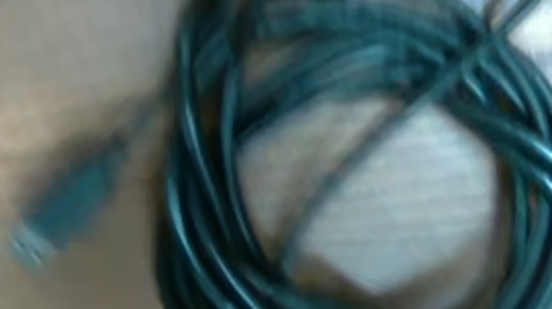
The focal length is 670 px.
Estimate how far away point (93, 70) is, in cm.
18.3
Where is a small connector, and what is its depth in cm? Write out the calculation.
Location: (76, 195)
Edges: (52, 180), (91, 219)
Span in the image = sqrt((91 - 52)^2 + (219 - 180)^2) = 55 px
Actual span ≈ 1.6 cm
Depth = focal length * actual span / span in the image = 670 * 1.6 / 55 = 19.5 cm
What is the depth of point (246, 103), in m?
0.18
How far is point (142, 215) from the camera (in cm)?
19.1
